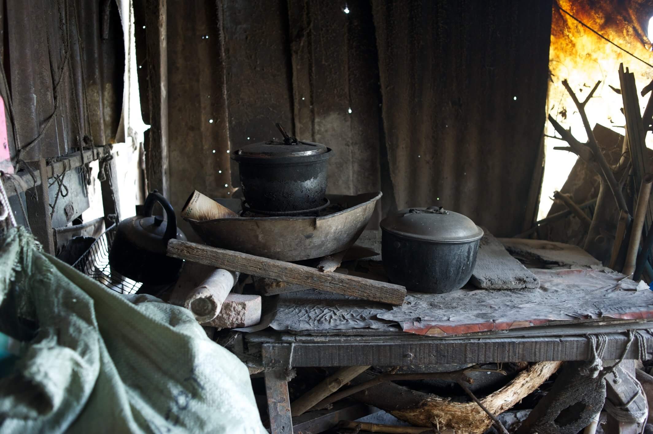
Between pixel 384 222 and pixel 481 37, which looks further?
pixel 481 37

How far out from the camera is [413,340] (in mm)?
2242

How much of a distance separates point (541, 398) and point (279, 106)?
109 inches

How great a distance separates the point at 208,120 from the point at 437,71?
1.85 metres

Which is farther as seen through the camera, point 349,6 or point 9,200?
point 349,6

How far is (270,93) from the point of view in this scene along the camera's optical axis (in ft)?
12.9

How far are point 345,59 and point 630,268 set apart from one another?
2513 millimetres

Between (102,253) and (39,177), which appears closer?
(39,177)

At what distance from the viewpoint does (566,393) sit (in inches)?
98.7

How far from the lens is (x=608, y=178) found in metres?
3.50

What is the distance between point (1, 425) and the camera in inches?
38.2

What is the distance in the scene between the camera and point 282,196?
2512mm

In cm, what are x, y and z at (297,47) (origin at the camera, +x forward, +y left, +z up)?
(383, 22, 131)

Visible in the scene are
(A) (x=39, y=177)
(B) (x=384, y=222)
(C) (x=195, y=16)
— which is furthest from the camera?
(C) (x=195, y=16)

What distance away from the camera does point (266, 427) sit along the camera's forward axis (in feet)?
8.80

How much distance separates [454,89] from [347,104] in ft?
2.82

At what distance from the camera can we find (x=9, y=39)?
193cm

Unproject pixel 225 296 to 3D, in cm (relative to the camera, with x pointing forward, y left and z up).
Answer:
(200, 41, -32)

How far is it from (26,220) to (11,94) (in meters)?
0.57

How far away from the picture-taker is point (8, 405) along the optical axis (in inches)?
39.3

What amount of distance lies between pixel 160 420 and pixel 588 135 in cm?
359

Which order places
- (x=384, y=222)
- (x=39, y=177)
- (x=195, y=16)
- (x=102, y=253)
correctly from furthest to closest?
(x=195, y=16) → (x=102, y=253) → (x=384, y=222) → (x=39, y=177)

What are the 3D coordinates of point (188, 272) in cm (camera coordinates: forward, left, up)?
(251, 70, -28)
